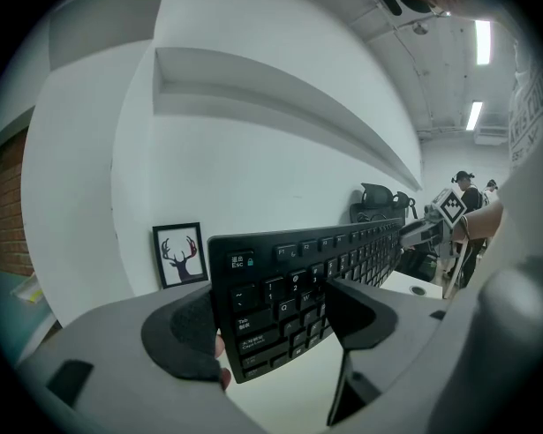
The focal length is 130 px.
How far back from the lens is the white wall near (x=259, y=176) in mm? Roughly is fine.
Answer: Roughly 495mm
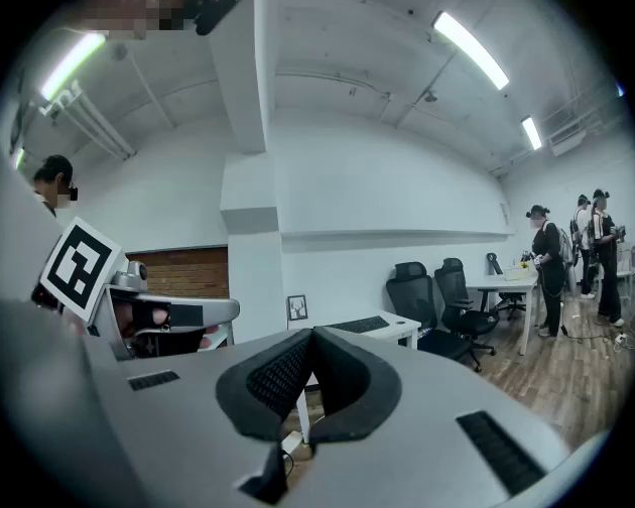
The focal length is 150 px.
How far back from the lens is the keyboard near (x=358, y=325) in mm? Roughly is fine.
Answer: Roughly 879mm
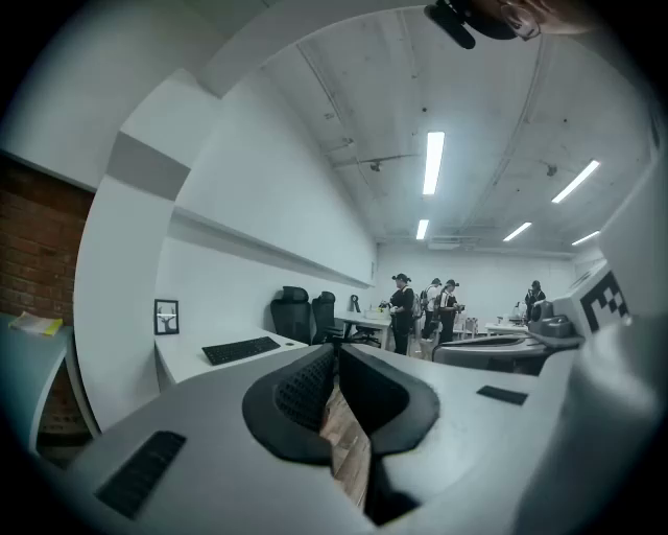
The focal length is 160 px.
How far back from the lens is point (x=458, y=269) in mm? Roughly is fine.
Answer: Roughly 4034mm
